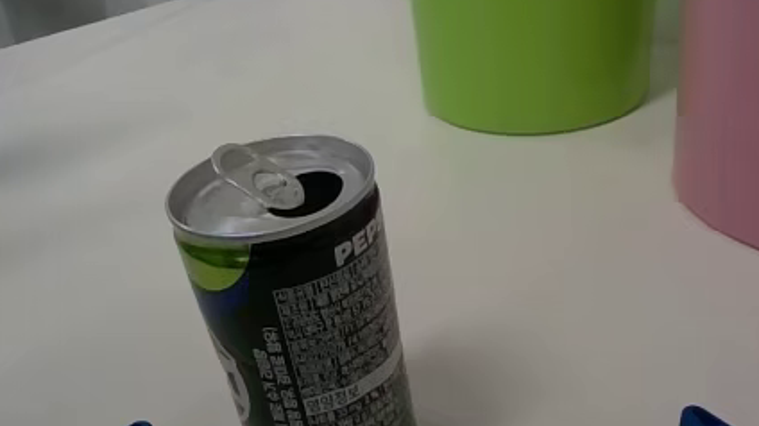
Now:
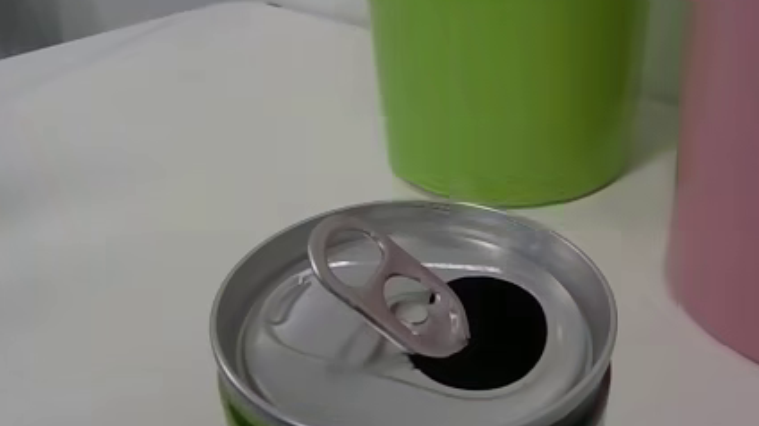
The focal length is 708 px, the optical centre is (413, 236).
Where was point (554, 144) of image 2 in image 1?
[573, 75]
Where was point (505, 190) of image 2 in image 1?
[529, 120]
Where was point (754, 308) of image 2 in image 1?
[745, 199]
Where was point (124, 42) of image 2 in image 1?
[174, 12]
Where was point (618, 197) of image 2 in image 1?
[633, 125]
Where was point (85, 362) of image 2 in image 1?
[166, 262]
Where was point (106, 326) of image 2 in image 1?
hidden
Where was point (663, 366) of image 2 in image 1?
[666, 252]
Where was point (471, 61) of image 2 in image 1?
[497, 1]
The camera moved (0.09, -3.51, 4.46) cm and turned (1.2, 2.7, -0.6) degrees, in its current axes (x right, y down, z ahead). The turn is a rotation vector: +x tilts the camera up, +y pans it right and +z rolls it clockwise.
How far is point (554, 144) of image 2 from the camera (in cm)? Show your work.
Same point in image 1: (573, 75)
Lens distortion: small
Without the rotation = (573, 75) rotated by (-1.2, -2.7, 0.6) degrees = (539, 93)
Parallax in y = 93 - 144 = -51 px
Pixels from centre = 93 - 236 = -143 px
Depth = (focal length × move down - pixels from centre × move ahead) / parallax = (708 × (-3.51) - (-143) × 4.46) / (-51) = (-2485.08 - (-637.78)) / (-51) = -1847.3 / (-51) = 36.2 cm
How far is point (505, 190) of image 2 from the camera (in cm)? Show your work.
Same point in image 1: (529, 120)
Lens distortion: small
Without the rotation = (529, 120) rotated by (-1.2, -2.7, 0.6) degrees = (496, 137)
Parallax in y = 137 - 190 = -53 px
Pixels from centre = 137 - 236 = -99 px
Depth = (focal length × move down - pixels from centre × move ahead) / parallax = (708 × (-3.51) - (-99) × 4.46) / (-53) = (-2485.08 - (-441.54)) / (-53) = -2043.54 / (-53) = 38.6 cm
